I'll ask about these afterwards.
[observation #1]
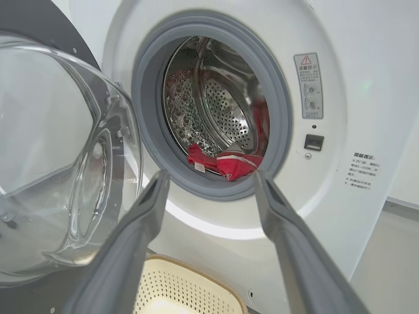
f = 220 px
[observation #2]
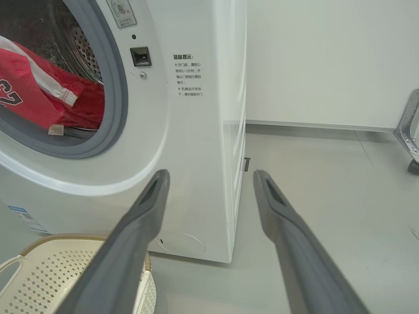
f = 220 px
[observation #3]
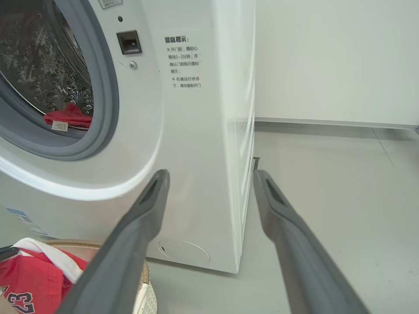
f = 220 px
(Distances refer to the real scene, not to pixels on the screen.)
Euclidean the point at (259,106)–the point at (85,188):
65.0 cm.
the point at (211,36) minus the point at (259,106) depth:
-62.8 cm.
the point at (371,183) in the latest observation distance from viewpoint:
60.8 cm.
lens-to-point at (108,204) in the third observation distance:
36.1 cm.
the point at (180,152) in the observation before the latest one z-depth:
30.2 cm.
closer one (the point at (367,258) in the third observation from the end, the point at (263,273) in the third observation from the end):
The point at (263,273) in the third observation from the end.
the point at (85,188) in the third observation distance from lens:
36.9 cm.
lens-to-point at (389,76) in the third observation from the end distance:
21.4 cm.
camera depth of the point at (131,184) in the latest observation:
32.4 cm.
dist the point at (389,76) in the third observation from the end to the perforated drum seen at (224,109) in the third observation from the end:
55.6 cm.
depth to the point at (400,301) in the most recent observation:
36.1 cm.
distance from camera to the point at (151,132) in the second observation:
31.1 cm.
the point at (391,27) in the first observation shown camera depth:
20.1 cm.
